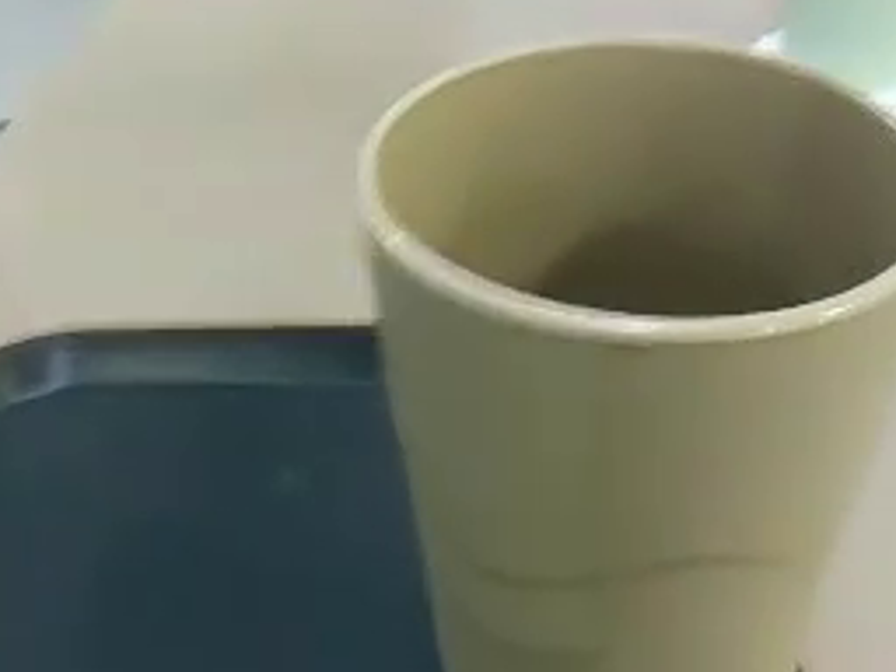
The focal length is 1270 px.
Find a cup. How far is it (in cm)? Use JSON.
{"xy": [649, 257], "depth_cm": 23.0}
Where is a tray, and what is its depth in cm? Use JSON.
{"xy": [106, 537], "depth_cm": 34.4}
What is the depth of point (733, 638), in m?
0.198
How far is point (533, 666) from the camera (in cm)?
20.9
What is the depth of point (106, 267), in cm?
45.1
